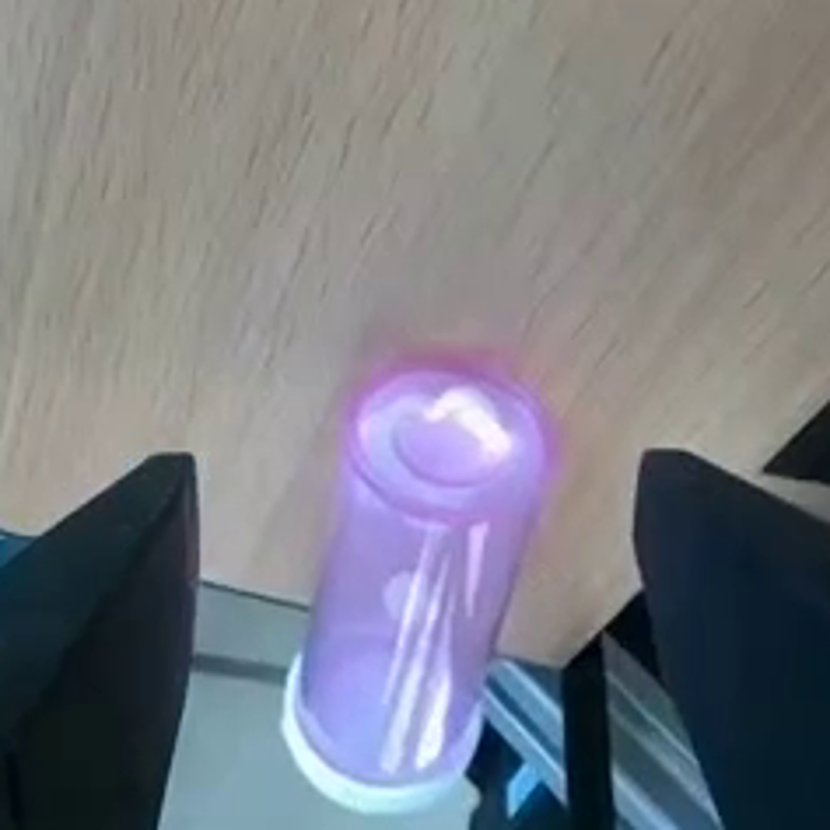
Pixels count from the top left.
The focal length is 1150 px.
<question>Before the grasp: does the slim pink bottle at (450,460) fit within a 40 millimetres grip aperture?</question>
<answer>Yes</answer>
